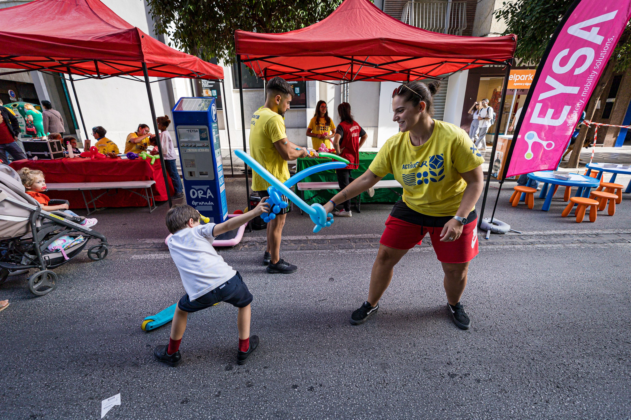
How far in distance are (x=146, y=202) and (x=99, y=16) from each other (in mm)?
3199

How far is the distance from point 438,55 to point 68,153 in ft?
22.3

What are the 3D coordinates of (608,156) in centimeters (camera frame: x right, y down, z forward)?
(1119, -205, 1096)

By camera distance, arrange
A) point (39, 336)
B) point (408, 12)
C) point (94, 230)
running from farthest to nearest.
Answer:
point (408, 12), point (94, 230), point (39, 336)

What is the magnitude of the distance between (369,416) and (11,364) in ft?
8.72

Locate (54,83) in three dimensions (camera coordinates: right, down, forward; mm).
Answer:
(-11539, -5600, 12695)

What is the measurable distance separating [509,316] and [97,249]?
4.81 m

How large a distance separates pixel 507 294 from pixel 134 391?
3478 millimetres

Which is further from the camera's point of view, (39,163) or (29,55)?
(39,163)

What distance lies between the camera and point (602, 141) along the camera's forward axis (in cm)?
1359

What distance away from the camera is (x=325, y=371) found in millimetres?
2119

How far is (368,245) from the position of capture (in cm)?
424

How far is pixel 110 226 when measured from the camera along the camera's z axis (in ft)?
16.1

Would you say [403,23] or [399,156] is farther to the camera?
[403,23]

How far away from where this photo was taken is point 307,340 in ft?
7.92

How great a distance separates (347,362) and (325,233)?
263 centimetres

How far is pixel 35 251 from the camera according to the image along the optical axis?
3.09 m

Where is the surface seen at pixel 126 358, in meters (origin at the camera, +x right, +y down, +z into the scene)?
(-1.46, 1.15, 2.22)

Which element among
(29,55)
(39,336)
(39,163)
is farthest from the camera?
(39,163)

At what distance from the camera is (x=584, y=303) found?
2910 millimetres

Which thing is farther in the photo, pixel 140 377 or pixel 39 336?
pixel 39 336

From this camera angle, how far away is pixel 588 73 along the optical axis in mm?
3758

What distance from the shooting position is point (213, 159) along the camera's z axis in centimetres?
405
